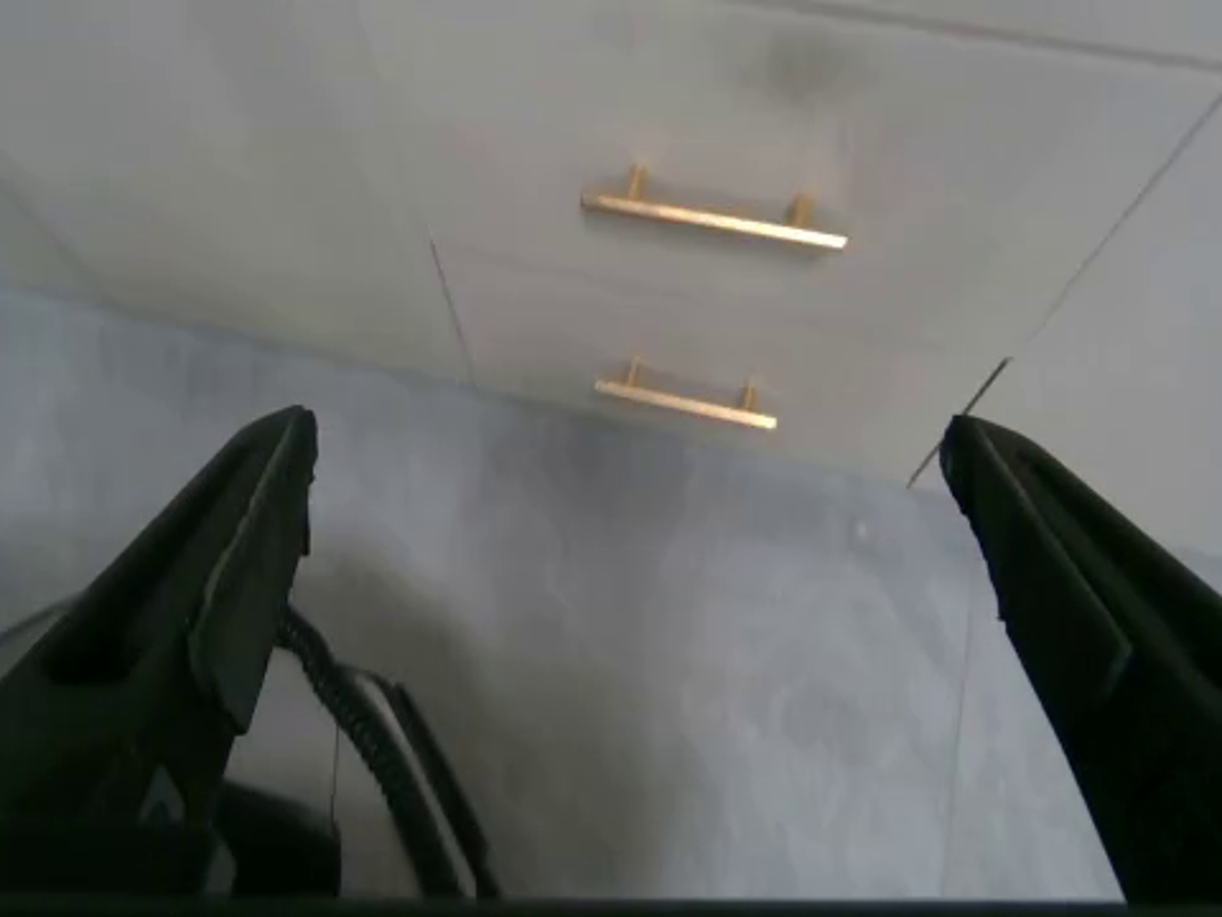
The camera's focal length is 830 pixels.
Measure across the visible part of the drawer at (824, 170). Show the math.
True span ≈ 37.7 cm
Edges: (396, 105), (1118, 216)
Span in the image = √((1118 - 396)² + (216 - 105)²) = 730 px
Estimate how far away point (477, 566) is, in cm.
81.7
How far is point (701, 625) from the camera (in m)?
0.771
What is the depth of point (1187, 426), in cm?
52.3
